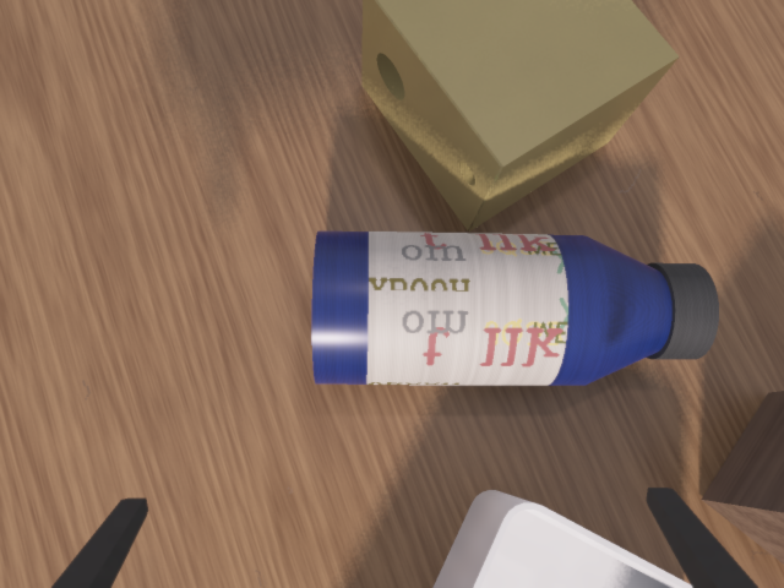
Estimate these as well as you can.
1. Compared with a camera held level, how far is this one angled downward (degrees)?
~76 degrees.
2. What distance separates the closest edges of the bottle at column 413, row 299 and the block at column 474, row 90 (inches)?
~0.4 inches.
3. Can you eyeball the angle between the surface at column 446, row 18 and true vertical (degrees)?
~90 degrees.
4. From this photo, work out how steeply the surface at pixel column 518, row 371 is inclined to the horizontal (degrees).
~63 degrees.
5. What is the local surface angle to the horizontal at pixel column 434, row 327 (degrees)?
~25 degrees.
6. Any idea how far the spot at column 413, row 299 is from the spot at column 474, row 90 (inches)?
~2.4 inches.
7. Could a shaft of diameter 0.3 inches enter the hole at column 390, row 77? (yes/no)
Yes.
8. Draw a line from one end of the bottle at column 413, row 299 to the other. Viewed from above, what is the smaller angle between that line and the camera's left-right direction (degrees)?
~0 degrees.
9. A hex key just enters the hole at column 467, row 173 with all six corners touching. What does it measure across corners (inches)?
~0.3 inches.
